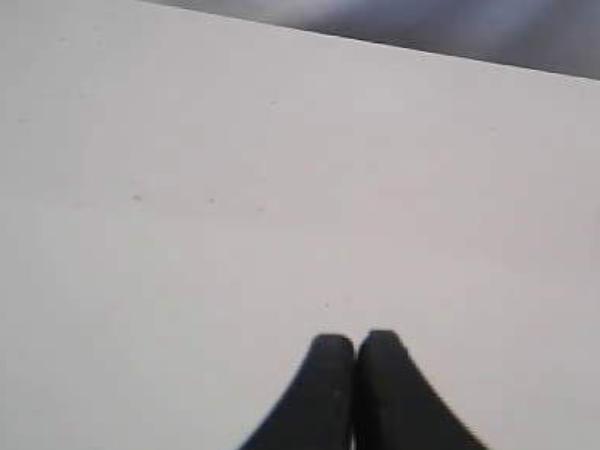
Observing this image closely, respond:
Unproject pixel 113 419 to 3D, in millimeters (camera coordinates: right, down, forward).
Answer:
(-77, 81, 327)

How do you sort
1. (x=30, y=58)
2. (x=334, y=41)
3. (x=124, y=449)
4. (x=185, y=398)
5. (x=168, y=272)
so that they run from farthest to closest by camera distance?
1. (x=334, y=41)
2. (x=30, y=58)
3. (x=168, y=272)
4. (x=185, y=398)
5. (x=124, y=449)

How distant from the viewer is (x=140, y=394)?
0.338m

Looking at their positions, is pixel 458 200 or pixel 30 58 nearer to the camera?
pixel 458 200

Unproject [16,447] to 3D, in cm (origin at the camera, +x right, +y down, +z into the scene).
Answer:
(-11.1, 8.8, 31.4)

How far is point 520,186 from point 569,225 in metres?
0.048

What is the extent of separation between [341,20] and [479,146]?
0.358 meters

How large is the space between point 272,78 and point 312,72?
38 mm

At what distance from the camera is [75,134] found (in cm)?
50.9

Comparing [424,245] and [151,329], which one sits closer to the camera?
[151,329]

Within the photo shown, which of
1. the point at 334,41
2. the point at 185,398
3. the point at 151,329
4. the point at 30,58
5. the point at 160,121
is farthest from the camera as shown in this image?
the point at 334,41

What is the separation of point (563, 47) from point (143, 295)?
640 millimetres

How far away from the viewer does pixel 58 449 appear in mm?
314

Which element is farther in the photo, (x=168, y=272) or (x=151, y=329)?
(x=168, y=272)

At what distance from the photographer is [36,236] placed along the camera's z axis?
0.421 m

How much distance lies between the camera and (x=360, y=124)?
55.7 centimetres

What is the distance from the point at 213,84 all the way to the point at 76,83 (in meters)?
0.098

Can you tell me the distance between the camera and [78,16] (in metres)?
0.670

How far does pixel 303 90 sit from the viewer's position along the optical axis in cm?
59.4

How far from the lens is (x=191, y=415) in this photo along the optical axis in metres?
0.332

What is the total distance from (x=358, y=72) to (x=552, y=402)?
14.10 inches

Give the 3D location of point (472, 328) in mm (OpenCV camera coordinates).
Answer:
(89, 53, 389)

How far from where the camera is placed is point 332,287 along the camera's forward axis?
0.405 m
